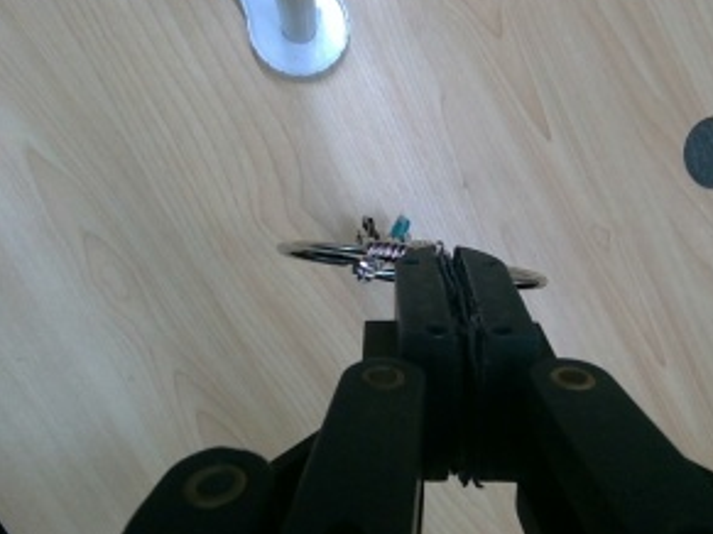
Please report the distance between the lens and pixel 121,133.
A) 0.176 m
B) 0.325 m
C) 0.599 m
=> B) 0.325 m
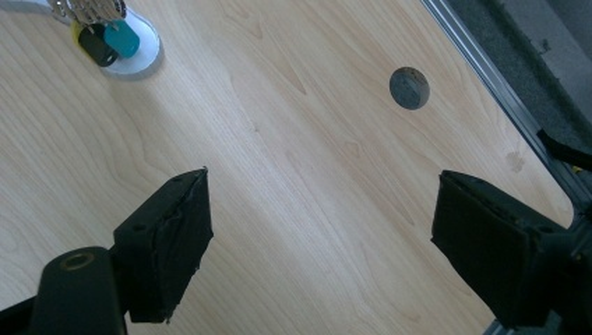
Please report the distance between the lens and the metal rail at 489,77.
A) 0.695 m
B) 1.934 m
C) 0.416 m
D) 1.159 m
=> D) 1.159 m
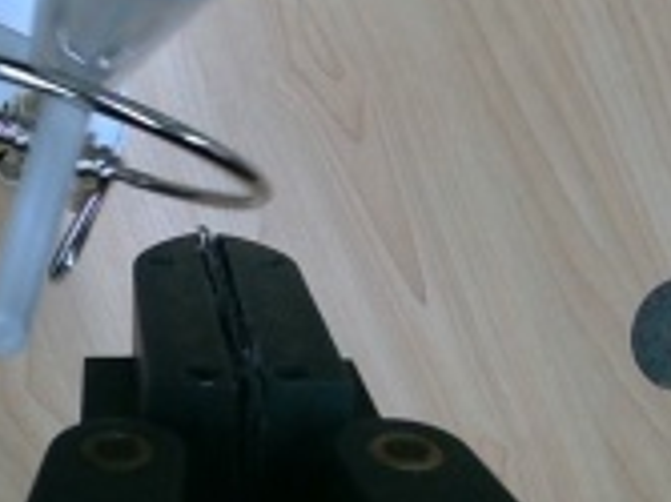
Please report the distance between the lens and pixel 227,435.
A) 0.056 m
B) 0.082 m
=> B) 0.082 m
